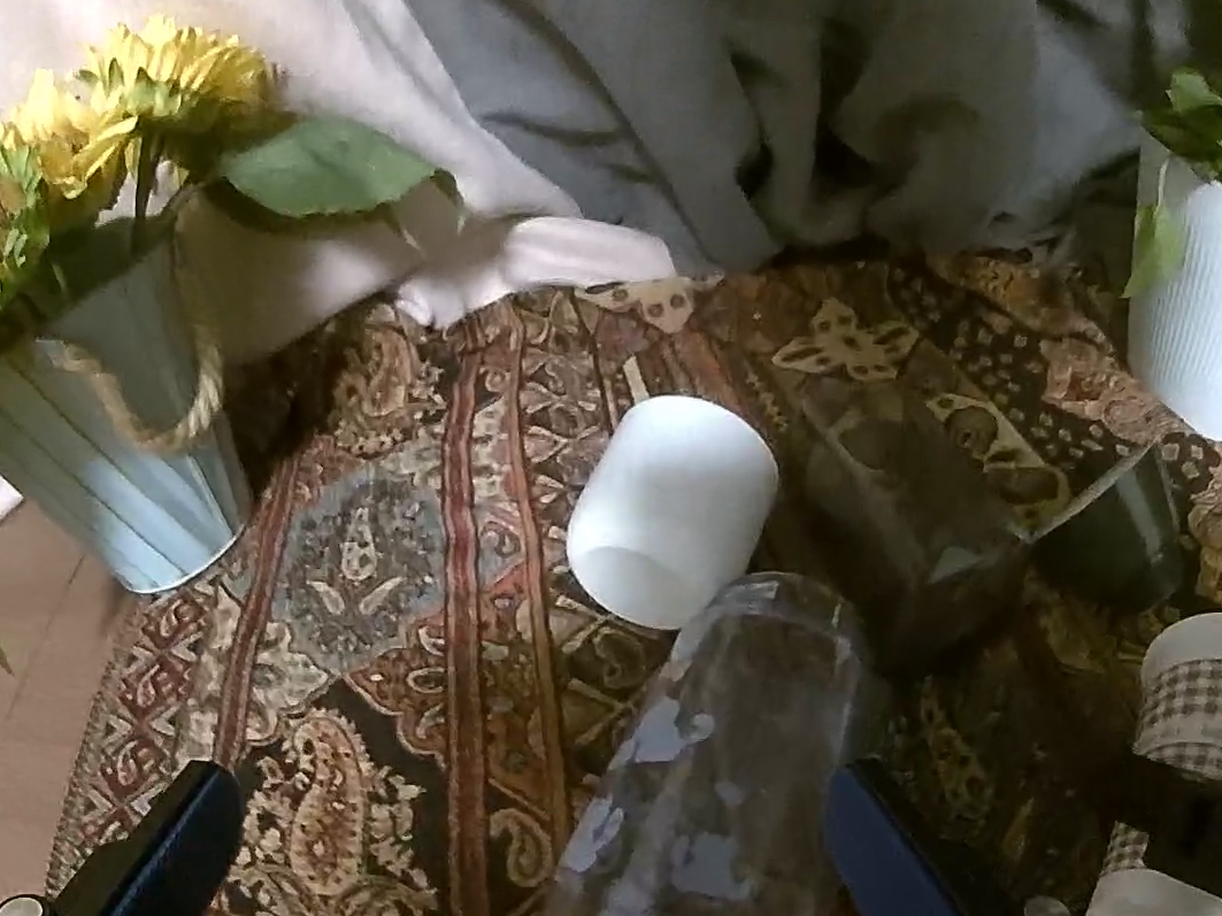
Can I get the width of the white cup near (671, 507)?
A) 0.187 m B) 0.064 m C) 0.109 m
B
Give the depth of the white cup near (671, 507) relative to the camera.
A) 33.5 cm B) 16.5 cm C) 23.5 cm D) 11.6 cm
C
